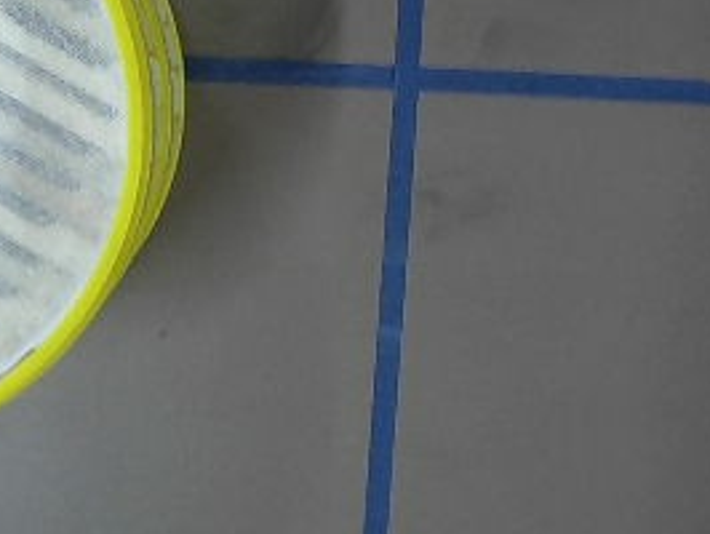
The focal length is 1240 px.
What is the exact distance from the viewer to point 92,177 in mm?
402

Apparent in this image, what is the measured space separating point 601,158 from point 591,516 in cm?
14.7

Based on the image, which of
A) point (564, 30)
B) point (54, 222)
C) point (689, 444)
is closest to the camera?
point (54, 222)

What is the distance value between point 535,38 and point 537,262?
0.089 meters

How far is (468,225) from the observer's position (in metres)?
0.502

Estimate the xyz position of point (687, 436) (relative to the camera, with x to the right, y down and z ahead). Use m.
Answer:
(0.135, 0.068, 0.522)

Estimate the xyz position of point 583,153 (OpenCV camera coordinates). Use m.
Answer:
(0.090, -0.045, 0.499)

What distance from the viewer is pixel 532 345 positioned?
1.680ft

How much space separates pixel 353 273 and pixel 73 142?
0.144m

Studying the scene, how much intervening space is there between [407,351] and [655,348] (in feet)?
0.328

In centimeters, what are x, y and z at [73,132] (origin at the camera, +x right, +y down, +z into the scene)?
(-9.2, -4.4, 40.0)

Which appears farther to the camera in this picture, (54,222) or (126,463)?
(126,463)

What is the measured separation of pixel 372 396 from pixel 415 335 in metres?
0.031

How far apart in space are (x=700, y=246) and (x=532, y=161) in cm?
7.6

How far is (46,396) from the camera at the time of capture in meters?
0.505

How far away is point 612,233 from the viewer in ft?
1.659

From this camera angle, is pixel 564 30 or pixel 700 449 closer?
pixel 564 30

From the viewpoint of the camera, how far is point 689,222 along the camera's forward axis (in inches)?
19.95

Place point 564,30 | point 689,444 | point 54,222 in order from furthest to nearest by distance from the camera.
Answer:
point 689,444 > point 564,30 > point 54,222

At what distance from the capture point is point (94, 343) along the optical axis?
0.502 metres

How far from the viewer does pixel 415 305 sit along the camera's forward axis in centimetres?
50.6

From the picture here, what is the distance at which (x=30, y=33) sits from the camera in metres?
0.394
